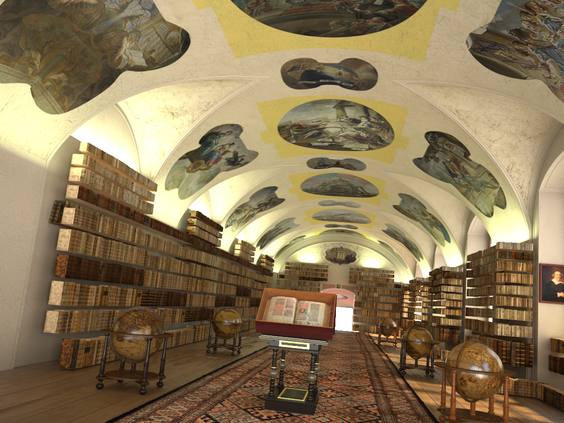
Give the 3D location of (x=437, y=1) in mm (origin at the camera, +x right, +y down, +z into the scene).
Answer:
(2744, -3878, 8613)

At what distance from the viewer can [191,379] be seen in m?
10.1

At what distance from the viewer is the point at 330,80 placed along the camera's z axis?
12653mm

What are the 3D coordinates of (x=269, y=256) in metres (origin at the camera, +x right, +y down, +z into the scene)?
(-0.96, 2.72, 37.77)

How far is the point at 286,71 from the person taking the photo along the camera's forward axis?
1222 centimetres

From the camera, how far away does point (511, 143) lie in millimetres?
12591

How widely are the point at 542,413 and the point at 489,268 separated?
14.7 ft

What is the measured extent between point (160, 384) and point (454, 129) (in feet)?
31.6

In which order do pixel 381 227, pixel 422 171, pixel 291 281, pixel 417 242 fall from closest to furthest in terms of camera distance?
1. pixel 422 171
2. pixel 417 242
3. pixel 381 227
4. pixel 291 281

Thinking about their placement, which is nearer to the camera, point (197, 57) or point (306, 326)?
point (306, 326)

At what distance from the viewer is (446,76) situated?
1085 centimetres

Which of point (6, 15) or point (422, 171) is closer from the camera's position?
point (6, 15)

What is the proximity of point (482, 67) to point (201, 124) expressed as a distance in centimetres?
753

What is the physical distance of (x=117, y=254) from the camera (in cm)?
1230

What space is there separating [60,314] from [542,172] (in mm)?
12081

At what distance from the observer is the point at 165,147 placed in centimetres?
1428

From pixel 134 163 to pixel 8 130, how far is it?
5.44 metres

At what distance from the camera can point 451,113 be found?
12.4m

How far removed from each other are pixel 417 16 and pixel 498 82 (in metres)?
2.28

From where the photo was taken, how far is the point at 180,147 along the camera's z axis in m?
14.5

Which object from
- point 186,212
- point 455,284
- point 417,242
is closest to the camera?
point 186,212

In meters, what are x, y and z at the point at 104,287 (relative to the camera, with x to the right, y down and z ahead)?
(-4.27, 1.59, 11.73)
